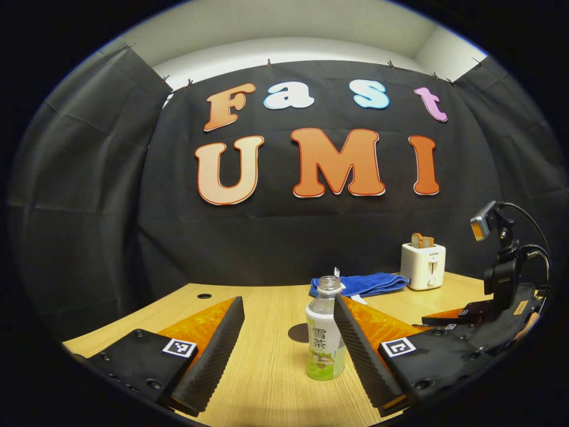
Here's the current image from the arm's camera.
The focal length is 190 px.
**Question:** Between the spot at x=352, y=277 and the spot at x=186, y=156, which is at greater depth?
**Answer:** The spot at x=186, y=156 is deeper.

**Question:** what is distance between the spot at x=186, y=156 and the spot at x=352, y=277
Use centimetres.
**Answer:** Around 95.0 cm.

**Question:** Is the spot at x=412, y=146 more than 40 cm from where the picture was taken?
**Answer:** Yep

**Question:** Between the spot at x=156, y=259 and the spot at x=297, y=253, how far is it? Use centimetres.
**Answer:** Best guess: 66.6 cm.

